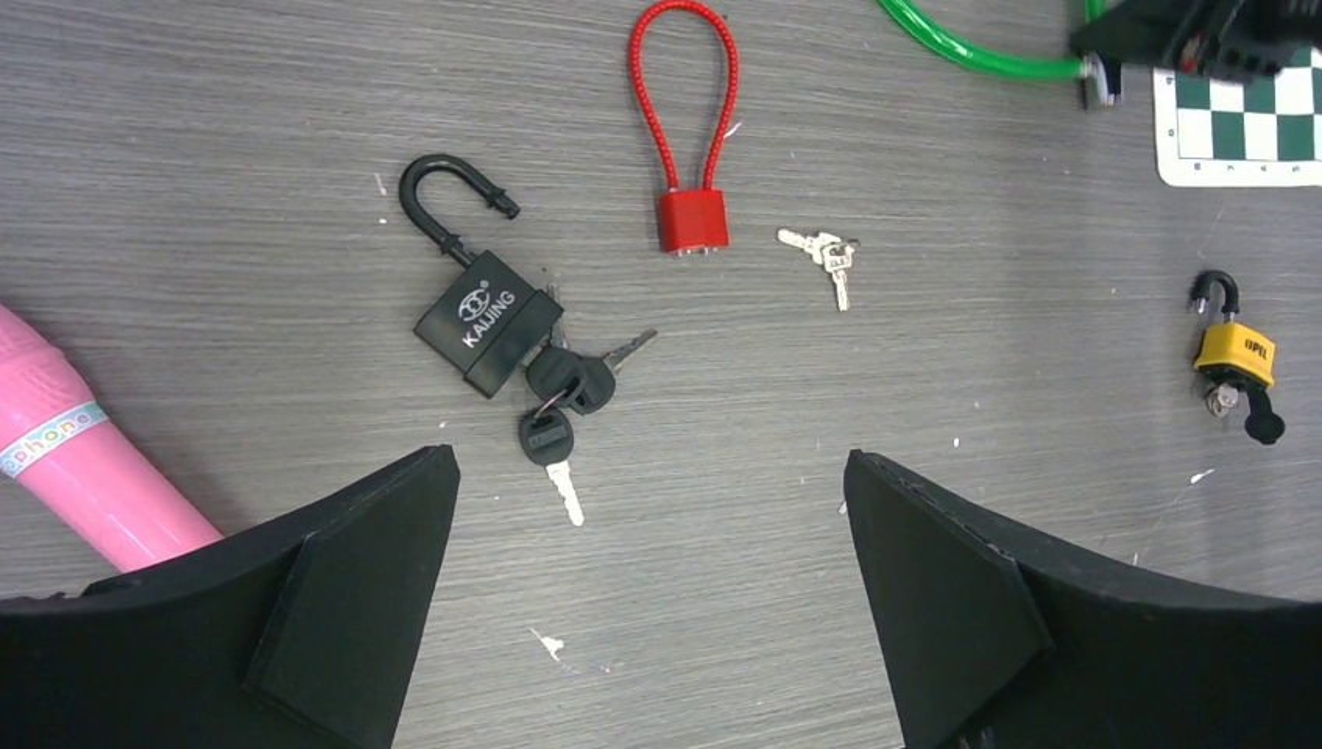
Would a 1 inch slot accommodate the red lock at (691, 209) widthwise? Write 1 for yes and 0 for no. 0
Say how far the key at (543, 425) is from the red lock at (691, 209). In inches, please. 5.3
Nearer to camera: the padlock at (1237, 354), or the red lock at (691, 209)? red lock
